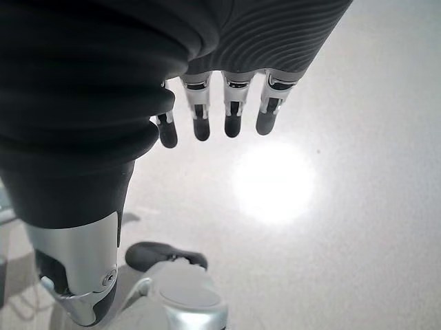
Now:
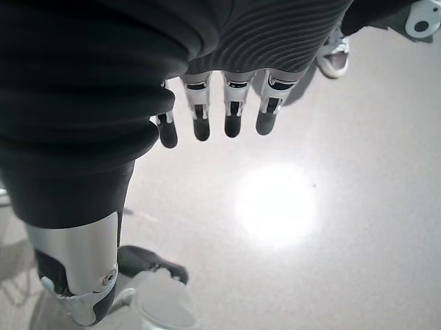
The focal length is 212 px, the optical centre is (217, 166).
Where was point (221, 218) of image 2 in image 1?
[230, 199]
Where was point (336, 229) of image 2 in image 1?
[346, 191]
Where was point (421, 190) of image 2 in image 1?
[423, 139]
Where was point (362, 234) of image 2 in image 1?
[373, 192]
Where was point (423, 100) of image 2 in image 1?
[413, 49]
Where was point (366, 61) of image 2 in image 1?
[352, 16]
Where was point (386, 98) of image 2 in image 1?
[377, 52]
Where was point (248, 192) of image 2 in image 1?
[253, 169]
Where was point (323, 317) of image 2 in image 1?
[346, 278]
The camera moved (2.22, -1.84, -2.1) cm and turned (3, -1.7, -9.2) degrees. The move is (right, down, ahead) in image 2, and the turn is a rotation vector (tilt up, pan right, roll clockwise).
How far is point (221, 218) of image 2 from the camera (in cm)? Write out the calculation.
Match in image 1: (230, 199)
Lens distortion: small
Corrected for the turn = (230, 199) rotated by (-3, 1.7, 9.2) degrees = (230, 213)
Disparity in x = 230 - 221 = 9 px, too small to triangulate
Depth by eye ~ 53.9 cm
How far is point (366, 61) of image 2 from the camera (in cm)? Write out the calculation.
Match in image 1: (352, 16)
Lens distortion: small
Corrected for the turn = (352, 16) rotated by (-3, 1.7, 9.2) degrees = (378, 53)
Disparity in x = 378 - 366 = 12 px
Pixels from centre = 378 - 217 = 161 px
Depth = (focal length * move right - pixels from centre * move ahead) / disparity = (212 * 2.22 - 161 * (-2.1)) / 12 = (470.64 - (-338.1)) / 12 = 808.74 / 12 = 67.4 cm
